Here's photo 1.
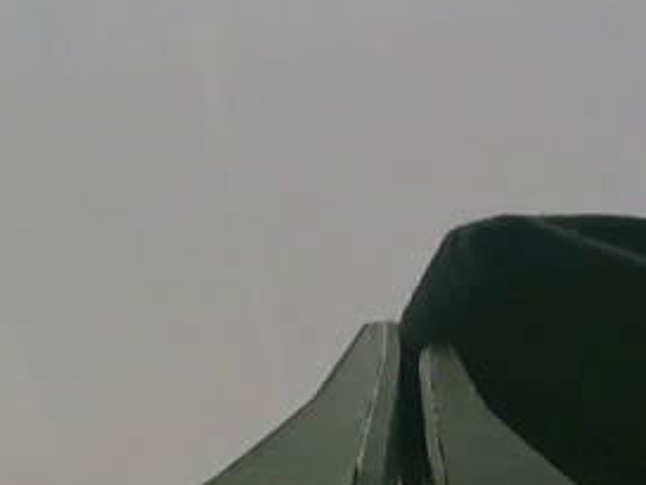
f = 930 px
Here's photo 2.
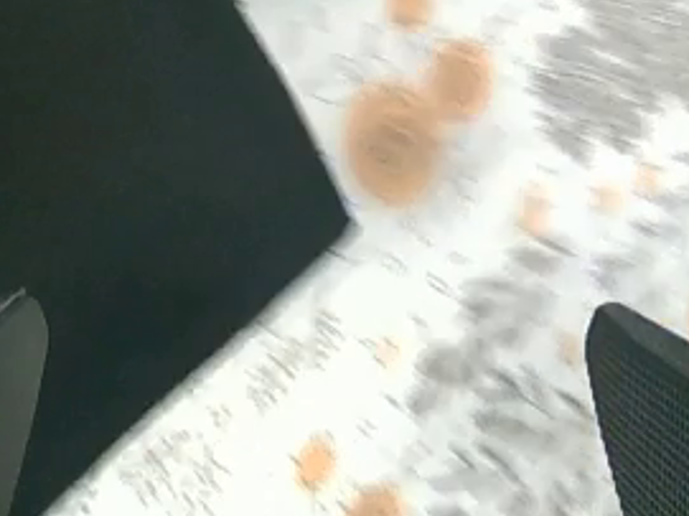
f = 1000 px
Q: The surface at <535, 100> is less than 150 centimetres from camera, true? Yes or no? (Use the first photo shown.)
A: Yes.
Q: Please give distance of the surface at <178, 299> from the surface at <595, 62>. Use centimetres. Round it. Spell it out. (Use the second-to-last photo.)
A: Thirty-eight centimetres.
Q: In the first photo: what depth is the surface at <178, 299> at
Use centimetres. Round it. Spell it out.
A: Seventy-three centimetres.
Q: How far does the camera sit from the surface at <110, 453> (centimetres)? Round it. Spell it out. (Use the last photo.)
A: Thirty-one centimetres.
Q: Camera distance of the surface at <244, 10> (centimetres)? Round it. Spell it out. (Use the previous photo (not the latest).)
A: Sixty-five centimetres.
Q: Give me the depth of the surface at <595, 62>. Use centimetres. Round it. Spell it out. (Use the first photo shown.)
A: Seventy-two centimetres.
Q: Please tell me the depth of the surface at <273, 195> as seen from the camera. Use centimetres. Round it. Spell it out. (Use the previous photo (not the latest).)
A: Seventy-one centimetres.
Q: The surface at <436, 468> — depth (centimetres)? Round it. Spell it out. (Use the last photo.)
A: Thirty-nine centimetres.
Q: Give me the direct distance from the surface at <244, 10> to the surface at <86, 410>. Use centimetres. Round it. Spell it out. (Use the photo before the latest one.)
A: Thirty-four centimetres.
